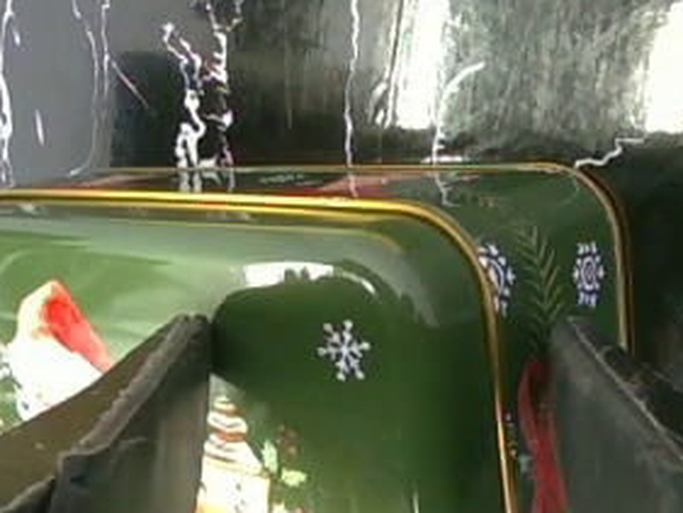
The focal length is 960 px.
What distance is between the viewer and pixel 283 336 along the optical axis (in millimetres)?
140

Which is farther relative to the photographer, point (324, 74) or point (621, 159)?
point (324, 74)

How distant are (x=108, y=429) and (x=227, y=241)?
51 mm

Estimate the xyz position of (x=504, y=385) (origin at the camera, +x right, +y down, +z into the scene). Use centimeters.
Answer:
(2.3, 1.8, 13.5)

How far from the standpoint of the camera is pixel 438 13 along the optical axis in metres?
0.185

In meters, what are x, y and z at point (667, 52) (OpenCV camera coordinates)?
(0.055, -0.034, 0.156)

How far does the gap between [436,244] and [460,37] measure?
0.218 feet

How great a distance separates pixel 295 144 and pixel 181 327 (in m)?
0.091

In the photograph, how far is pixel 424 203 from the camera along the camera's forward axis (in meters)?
0.143

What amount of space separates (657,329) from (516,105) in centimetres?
4.9

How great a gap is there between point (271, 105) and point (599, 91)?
0.084 metres

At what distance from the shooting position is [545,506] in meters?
0.144

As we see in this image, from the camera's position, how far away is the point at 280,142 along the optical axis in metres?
0.223

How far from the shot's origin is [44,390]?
0.187m

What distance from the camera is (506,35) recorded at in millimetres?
176

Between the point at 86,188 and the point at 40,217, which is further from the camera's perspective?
the point at 86,188

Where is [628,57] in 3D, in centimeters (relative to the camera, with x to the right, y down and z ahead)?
(5.0, -3.4, 16.1)

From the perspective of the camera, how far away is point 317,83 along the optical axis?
0.212 m

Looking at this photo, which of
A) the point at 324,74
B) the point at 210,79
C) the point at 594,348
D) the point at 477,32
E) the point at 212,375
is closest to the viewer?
the point at 594,348

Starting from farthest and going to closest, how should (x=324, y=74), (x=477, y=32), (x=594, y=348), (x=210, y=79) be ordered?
(x=210, y=79), (x=324, y=74), (x=477, y=32), (x=594, y=348)

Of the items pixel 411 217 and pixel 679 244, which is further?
pixel 679 244

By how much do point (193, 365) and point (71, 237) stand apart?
0.051 m

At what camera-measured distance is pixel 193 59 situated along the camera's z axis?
0.238m
